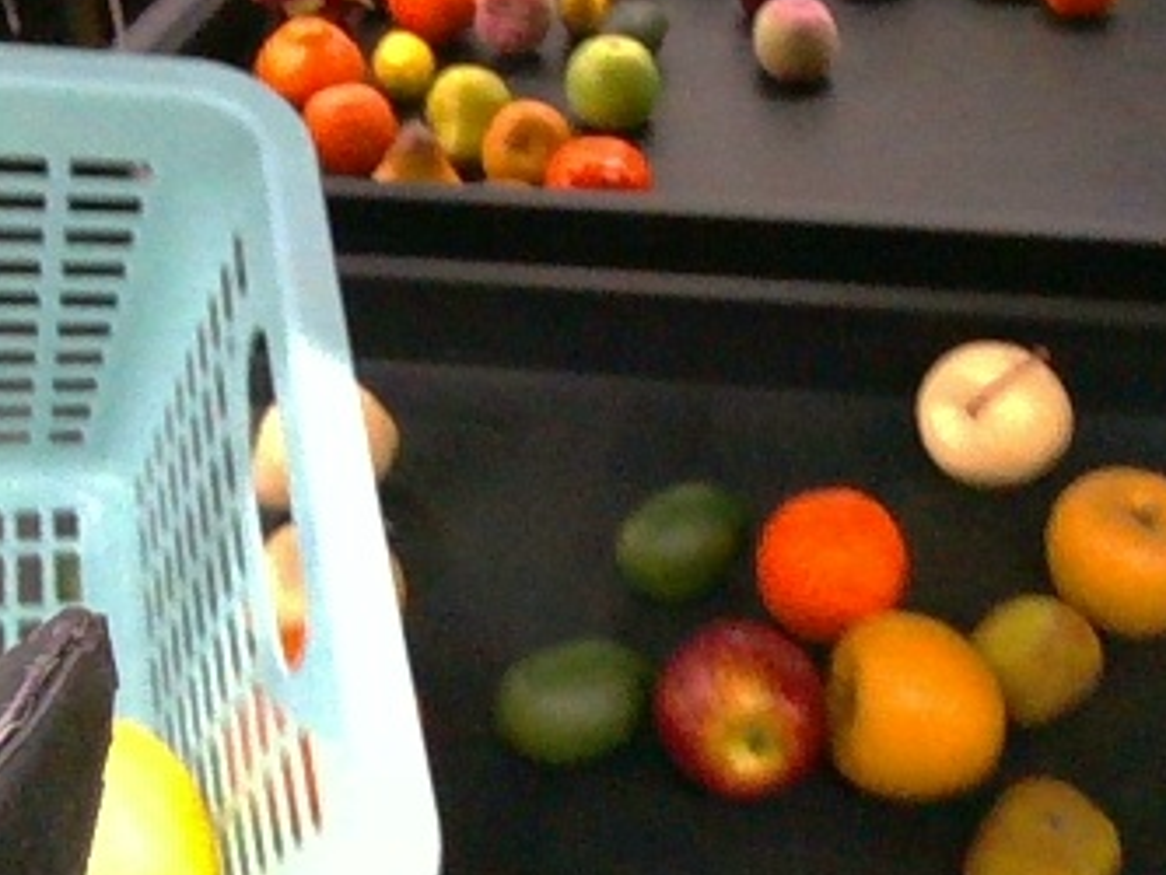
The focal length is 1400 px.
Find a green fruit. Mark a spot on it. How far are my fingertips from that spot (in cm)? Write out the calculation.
Where the fingertips would meet: at (667, 666), depth: about 10.0 cm
Green fruit: at (568, 701), depth: about 68.1 cm
Ahead = object depth - fingertip depth = 68.1 - 10.0 = 58.1 cm
Right of the fingertips: about -0.2 cm
Down from the fingertips: about 14.8 cm
Straight-line distance = sqrt(ahead^2 + right^2 + down^2) = sqrt(58.1^2 + (-0.2)^2 + 14.8^2) = 60.0 cm
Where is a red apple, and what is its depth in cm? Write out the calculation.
Position in the image: (740, 712)
Edge pixels: (740, 621), (740, 799)
Apparent size = 799 - 621 = 178 px
Physical size: about 8.8 cm
Depth = focal length * physical size / apparent size = 1400 * 8.8 / 178 = 69.2 cm
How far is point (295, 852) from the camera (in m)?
0.351
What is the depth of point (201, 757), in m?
0.446
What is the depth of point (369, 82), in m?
1.353
